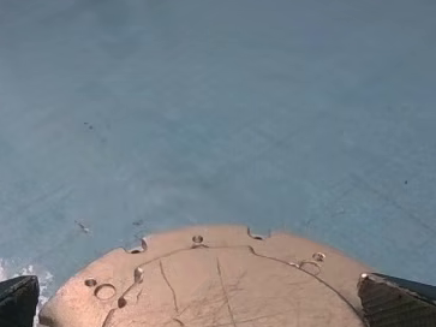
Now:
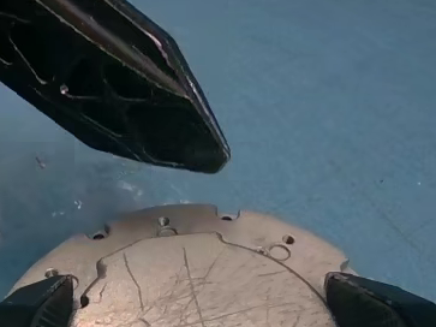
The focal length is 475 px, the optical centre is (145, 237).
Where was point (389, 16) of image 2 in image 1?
[399, 25]
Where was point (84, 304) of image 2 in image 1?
moved
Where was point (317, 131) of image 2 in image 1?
[335, 149]
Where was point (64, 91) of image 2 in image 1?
moved
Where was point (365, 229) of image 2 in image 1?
[392, 231]
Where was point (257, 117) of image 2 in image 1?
[276, 148]
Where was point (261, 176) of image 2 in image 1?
[283, 201]
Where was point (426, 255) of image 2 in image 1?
out of view
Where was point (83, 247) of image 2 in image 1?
moved
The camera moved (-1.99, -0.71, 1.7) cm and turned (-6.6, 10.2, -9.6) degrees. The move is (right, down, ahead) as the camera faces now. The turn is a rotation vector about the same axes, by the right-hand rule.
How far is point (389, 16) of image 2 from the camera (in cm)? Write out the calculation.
In image 1: (399, 25)
Lens distortion: too large to triangulate
Depth ≈ 28.2 cm
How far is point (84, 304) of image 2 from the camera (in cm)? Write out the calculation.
In image 1: it moved, so can't triangulate
Depth ≈ 10.0 cm
